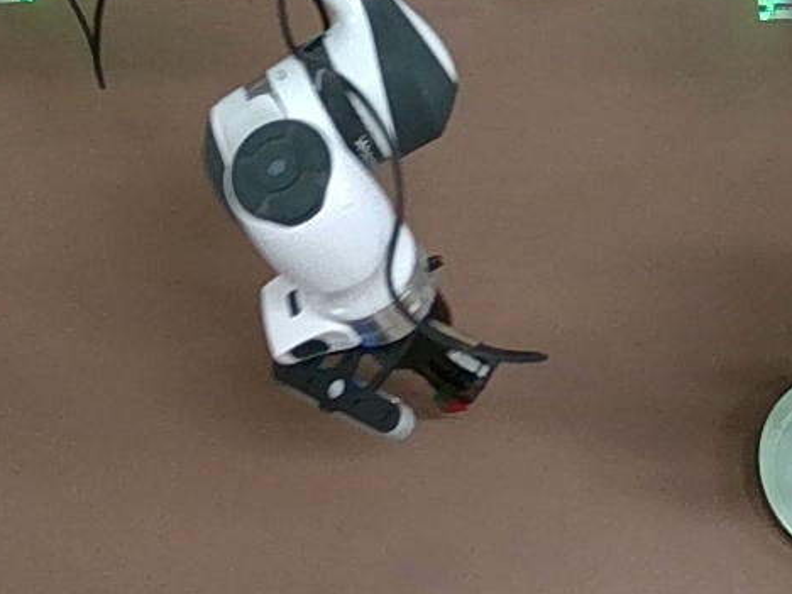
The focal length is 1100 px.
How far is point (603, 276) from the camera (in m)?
1.15
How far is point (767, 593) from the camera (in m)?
1.04
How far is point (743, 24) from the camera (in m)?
1.24
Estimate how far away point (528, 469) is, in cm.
108.0
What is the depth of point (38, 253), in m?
1.16
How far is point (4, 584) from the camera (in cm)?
104.4
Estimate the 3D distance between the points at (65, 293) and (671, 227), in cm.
63.7
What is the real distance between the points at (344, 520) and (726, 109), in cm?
61.4
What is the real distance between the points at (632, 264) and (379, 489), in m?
0.35
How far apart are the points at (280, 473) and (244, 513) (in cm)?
5.2
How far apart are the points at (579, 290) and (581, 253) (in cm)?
4.2
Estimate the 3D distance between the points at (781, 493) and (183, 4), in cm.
83.5
